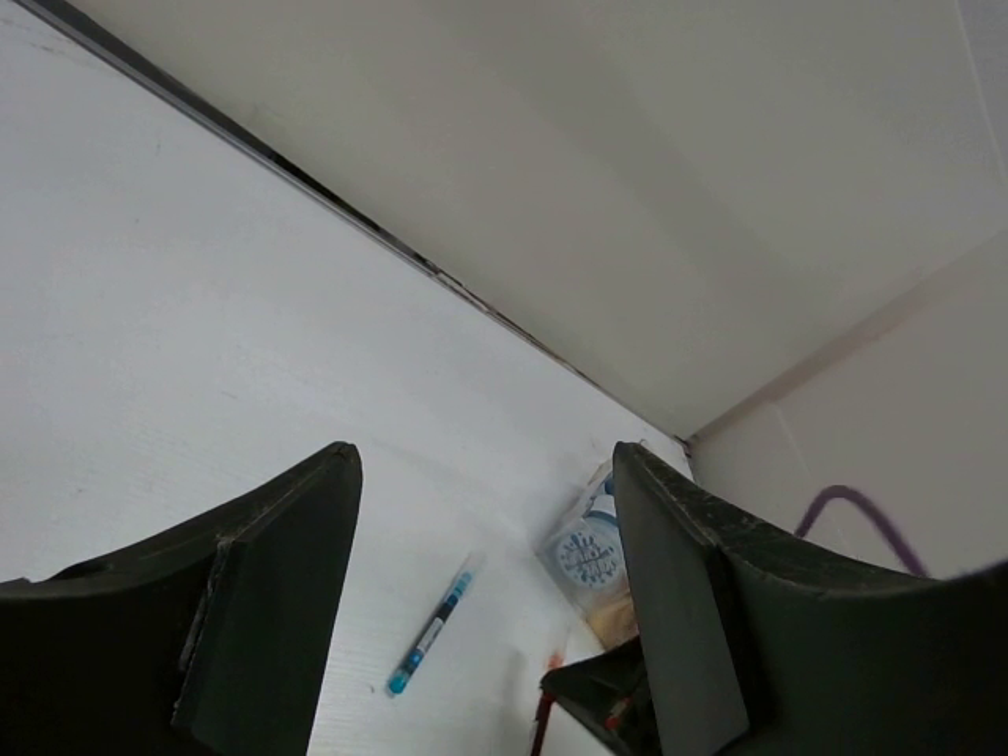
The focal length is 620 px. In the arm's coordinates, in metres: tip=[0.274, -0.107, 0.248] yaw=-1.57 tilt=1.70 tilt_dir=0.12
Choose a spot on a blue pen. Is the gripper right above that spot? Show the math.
Blue pen: pixel (397, 684)
Going straight down, the gripper lands at: (110, 730)
Offset right in the picture ≈ 0.144 m
Offset up in the picture ≈ 0.061 m
Picture right, in the arm's axes = (cos(yaw), sin(yaw)) = (cos(-1.57), sin(-1.57)) = (0.001, -1.000)
Picture up, in the arm's axes = (-sin(yaw), cos(yaw)) = (1.000, 0.001)
Move = offset right × picture right + offset up × picture up = 0.144 × (0.001, -1.000) + 0.061 × (1.000, 0.001) = (0.061, -0.144) m
New position = tip + move = (0.274, -0.107) + (0.061, -0.144) = (0.335, -0.251) m
Length of the move = √(0.061² + (-0.144)²) = 0.156 m
Lined up (within 0.02 m)? 0.156 ≥ 0.02, so no
